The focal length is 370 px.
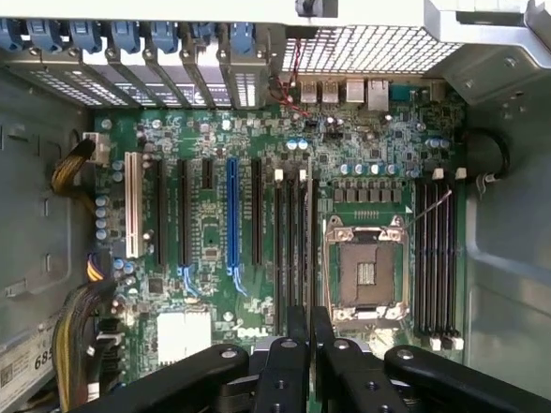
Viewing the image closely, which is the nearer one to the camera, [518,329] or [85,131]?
[518,329]

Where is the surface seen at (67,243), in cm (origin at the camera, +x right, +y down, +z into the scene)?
(-15.9, 2.9, 28.0)

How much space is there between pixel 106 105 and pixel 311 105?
16.7 centimetres

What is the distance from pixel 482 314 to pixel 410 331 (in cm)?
6.1

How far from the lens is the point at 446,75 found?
0.269 meters

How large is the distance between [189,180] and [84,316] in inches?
5.13

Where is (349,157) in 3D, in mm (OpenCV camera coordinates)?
(65, -42, 321)

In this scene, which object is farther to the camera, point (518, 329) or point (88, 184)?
point (88, 184)

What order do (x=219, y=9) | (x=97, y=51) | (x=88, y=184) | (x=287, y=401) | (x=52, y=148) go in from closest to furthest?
(x=287, y=401)
(x=219, y=9)
(x=97, y=51)
(x=52, y=148)
(x=88, y=184)

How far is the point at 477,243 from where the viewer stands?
1.041 ft

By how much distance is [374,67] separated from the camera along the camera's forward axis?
268mm

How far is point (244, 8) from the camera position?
0.537 ft

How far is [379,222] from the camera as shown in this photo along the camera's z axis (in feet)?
1.061

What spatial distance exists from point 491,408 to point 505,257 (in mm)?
238

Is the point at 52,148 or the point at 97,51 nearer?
the point at 97,51

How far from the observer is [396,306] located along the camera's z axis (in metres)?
0.325

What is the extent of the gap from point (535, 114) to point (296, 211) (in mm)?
184

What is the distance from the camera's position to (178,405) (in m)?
0.085

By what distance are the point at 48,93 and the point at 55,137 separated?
0.031 m

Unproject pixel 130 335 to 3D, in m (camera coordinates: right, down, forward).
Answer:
(-0.124, 0.111, 0.317)

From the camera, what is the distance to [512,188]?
0.893 ft

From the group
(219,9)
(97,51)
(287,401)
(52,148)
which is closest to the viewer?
(287,401)

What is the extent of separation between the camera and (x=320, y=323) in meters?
0.130
